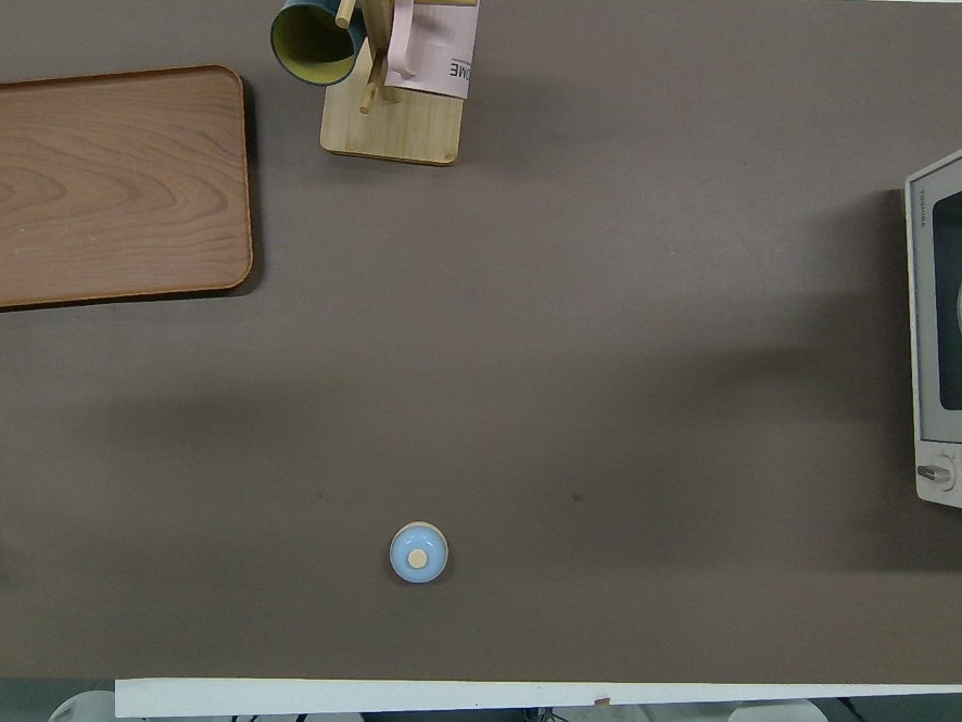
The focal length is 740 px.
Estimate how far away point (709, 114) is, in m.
0.879
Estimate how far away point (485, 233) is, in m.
0.864
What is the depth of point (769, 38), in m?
0.885
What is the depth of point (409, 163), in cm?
87.2
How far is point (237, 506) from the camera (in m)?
0.839
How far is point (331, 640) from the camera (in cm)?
81.8
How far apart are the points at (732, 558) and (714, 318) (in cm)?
27.2
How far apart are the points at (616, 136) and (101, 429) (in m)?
0.686
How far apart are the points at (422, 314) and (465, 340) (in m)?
0.057
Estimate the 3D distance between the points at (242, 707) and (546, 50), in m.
0.828
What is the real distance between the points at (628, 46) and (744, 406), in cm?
44.7
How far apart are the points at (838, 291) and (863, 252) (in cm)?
5.6
